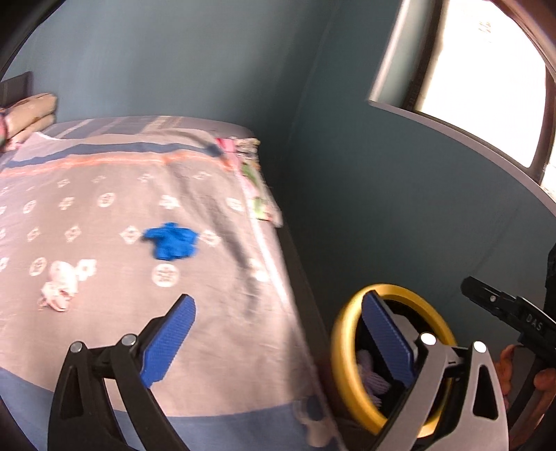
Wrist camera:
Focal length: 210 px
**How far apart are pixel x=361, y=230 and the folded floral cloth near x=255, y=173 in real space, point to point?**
41.8 centimeters

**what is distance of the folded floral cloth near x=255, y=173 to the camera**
70.0 centimeters

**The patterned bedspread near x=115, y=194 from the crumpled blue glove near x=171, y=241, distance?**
23.0 centimeters

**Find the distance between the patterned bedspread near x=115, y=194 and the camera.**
38.5 centimeters

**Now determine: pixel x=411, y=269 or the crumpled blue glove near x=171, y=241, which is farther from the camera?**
Pixel x=411, y=269

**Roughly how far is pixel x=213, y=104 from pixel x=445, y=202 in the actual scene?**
149.0 centimeters

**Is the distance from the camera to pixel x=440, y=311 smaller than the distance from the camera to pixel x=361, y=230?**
Yes

